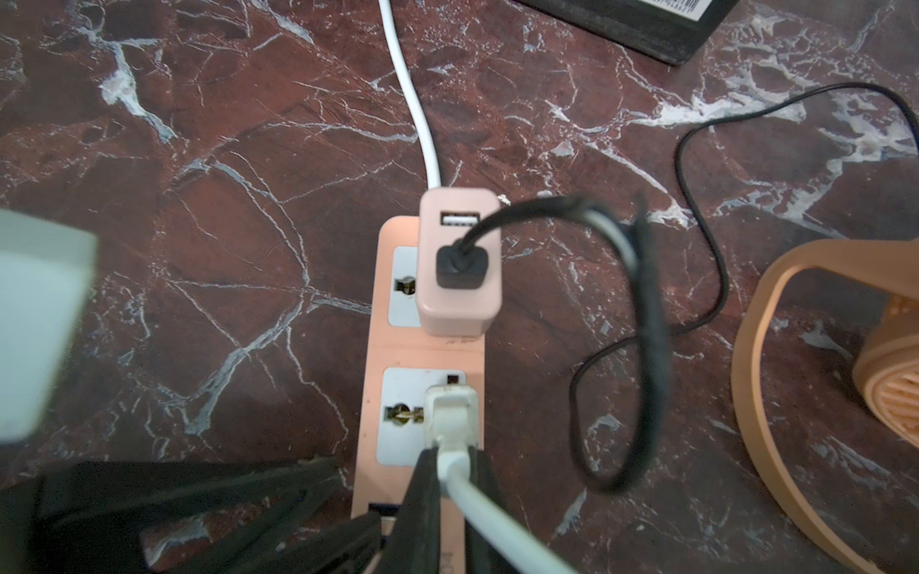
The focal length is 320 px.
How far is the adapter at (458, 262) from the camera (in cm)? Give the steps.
True span ≈ 2.5 cm
Edges: (418, 262), (500, 262)
Apparent span = 500 - 418 = 82 px
Distance from the camera = focal length * true span / apparent span = 320 * 2.5 / 82 = 9.8 cm
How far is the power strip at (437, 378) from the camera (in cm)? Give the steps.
True span ≈ 4.8 cm
Edges: (365, 371), (483, 383)
Apparent span = sqrt((483 - 365)^2 + (383 - 371)^2) = 119 px
Distance from the camera = focal length * true span / apparent span = 320 * 4.8 / 119 = 12.9 cm
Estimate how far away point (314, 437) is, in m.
0.15
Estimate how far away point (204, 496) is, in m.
0.10
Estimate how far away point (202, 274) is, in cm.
17.3
